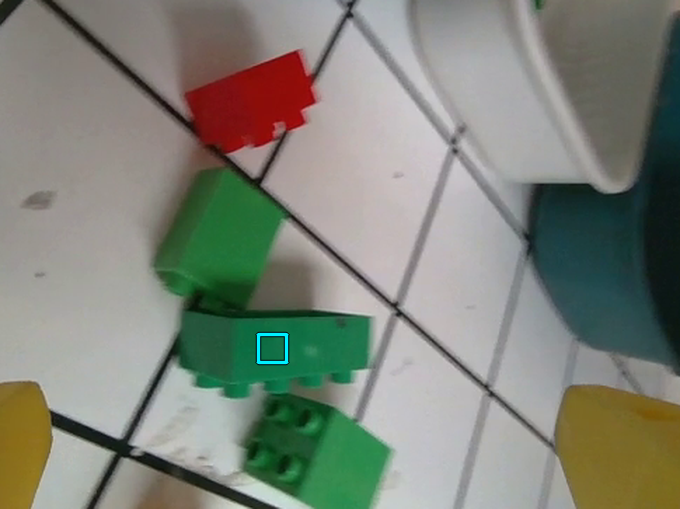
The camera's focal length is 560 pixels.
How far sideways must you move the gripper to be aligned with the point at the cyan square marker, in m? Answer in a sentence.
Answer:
In the left-right direction, the point at the cyan square marker is displaced from the claw by 0.009 m to the left.
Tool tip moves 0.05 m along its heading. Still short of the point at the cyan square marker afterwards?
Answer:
yes
